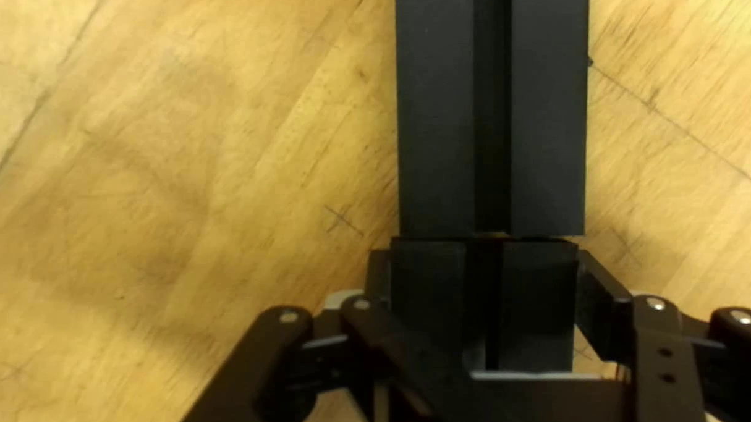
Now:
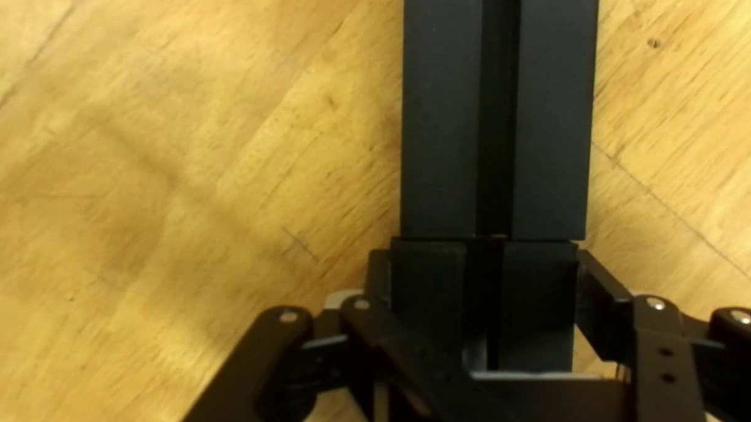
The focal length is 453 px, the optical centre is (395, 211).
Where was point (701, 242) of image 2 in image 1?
[745, 179]
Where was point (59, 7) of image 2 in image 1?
[84, 7]
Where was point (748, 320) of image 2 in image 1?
on the gripper
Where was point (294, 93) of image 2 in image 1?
[324, 70]
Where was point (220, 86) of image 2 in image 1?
[250, 70]
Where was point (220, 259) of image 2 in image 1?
[265, 243]
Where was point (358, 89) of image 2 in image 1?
[387, 59]
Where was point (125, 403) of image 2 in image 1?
[184, 397]
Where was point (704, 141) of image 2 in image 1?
[738, 77]
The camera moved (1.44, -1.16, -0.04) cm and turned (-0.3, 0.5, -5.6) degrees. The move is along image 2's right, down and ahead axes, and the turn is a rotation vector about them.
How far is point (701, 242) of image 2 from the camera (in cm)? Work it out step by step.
In image 1: (745, 179)
Lens distortion: small
Corrected for the turn = (745, 179) rotated by (0.3, -0.5, 5.6) degrees = (740, 211)
Parallax in x = 740 − 701 = 39 px
Pixels from centre = 740 − 395 = 345 px
Depth = (focal length × move right − pixels from centre × move ahead) / parallax = (453 × 1.44 − 345 × (-0.04)) / 39 = (652.32 − (-13.8)) / 39 = 666.12 / 39 = 17.1 cm
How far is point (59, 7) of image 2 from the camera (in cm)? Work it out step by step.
In image 1: (84, 7)
Lens distortion: small
Corrected for the turn = (84, 7) rotated by (0.3, -0.5, 5.6) degrees = (99, -27)
Parallax in x = 99 − 59 = 40 px
Pixels from centre = 99 − 395 = -296 px
Depth = (focal length × move right − pixels from centre × move ahead) / parallax = (453 × 1.44 − (-296) × (-0.04)) / 40 = (652.32 − 11.84) / 40 = 640.48 / 40 = 16.0 cm
